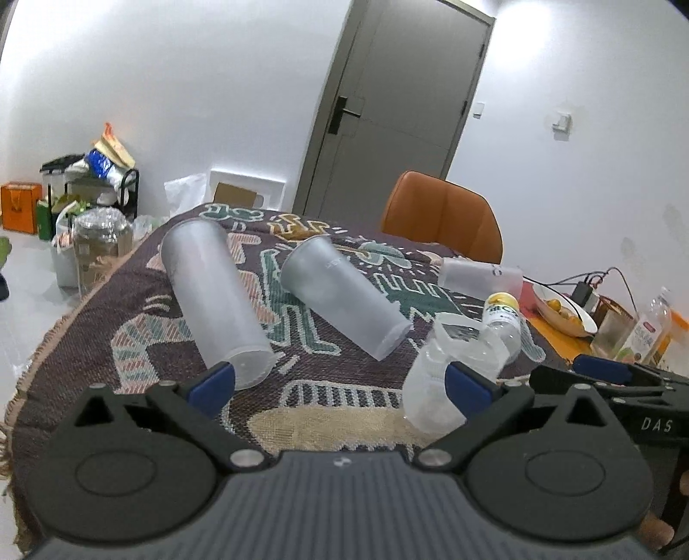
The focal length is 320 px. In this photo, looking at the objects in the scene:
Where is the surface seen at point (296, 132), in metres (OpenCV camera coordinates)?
(-0.253, -0.886, 1.652)

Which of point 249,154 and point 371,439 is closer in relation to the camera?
point 371,439

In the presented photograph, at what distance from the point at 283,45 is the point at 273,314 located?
5.624ft

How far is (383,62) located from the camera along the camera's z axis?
1494 mm

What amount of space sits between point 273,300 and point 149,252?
19.8cm

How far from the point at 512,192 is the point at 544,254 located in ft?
1.255

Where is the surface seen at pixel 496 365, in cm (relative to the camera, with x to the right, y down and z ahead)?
(12.2, 6.1, 22.7)

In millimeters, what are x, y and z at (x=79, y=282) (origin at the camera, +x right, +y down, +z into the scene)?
(-1165, -26, 1077)

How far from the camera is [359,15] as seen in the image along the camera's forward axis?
52.10 inches

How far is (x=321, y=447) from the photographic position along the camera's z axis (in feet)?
0.758

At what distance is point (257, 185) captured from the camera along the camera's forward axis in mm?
1748

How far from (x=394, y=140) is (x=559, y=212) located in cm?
107.9

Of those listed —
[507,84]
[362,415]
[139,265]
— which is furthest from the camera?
[507,84]

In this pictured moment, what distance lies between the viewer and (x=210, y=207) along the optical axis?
606mm

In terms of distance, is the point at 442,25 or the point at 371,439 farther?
the point at 442,25

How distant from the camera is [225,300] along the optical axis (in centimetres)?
26.7

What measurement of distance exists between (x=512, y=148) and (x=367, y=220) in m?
0.996

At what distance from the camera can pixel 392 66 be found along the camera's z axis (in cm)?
151.3

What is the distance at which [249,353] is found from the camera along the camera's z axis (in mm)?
236

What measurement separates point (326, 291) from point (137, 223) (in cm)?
154.7

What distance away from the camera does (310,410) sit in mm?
261

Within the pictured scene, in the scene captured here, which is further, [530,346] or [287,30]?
[287,30]

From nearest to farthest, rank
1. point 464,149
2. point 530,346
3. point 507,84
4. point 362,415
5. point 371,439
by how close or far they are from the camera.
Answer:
point 371,439
point 362,415
point 530,346
point 507,84
point 464,149
